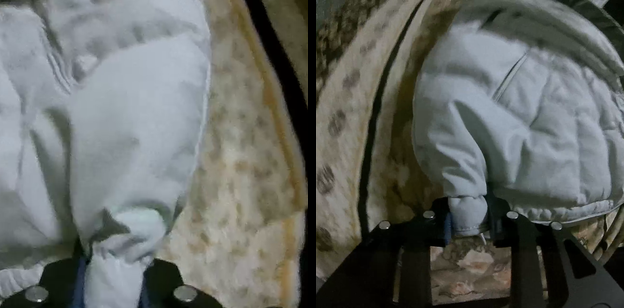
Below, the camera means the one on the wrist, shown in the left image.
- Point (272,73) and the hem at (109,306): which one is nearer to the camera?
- Should be the hem at (109,306).
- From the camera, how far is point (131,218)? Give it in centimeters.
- Approximately 10.1 cm.
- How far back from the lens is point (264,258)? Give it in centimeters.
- The depth is 15.5 cm.
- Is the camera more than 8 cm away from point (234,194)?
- Yep
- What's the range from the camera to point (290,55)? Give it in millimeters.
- Around 198 mm.
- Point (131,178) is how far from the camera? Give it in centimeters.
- Roughly 10.7 cm.
